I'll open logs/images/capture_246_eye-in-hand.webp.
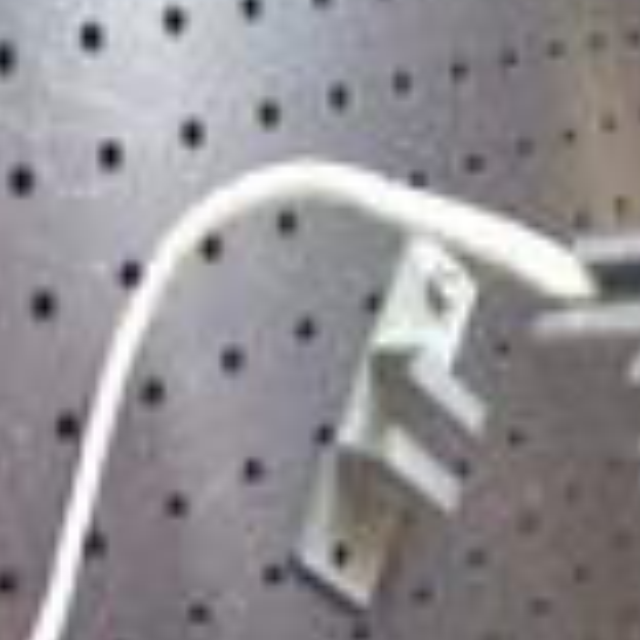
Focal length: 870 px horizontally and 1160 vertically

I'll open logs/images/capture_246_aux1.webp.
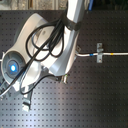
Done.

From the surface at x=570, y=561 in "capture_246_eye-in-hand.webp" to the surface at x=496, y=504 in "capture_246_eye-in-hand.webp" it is 0.044 m.
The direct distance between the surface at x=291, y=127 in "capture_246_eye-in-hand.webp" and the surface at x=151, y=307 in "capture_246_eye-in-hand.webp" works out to 0.066 m.
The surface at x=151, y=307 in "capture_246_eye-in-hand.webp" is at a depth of 0.212 m.
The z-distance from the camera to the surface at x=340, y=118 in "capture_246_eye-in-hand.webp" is 0.261 m.
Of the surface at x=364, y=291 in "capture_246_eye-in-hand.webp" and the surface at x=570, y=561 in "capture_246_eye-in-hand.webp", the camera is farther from the surface at x=570, y=561 in "capture_246_eye-in-hand.webp".
